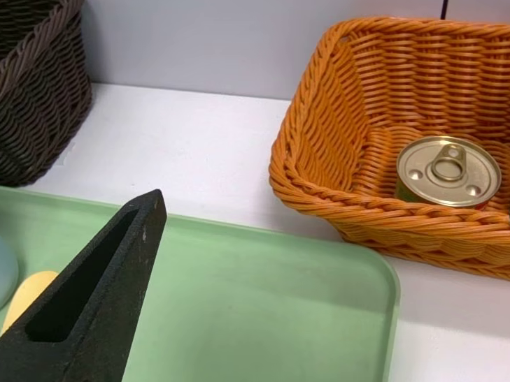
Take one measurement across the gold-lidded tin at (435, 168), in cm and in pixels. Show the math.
Real span ≈ 6.5 cm
Edges: (397, 164), (501, 177)
Apparent span = √((501 - 397)² + (177 - 164)²) = 105 px
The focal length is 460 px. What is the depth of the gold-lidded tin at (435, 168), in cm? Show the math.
Depth = focal length × real span / apparent span = 460 × 6.5 / 105 = 28.5 cm
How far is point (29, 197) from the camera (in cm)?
36.4
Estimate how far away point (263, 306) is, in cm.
29.2
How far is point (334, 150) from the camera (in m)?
0.32
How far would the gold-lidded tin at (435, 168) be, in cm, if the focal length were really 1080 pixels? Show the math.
Depth = focal length × real span / apparent span = 1080 × 6.5 / 105 = 66.9 cm
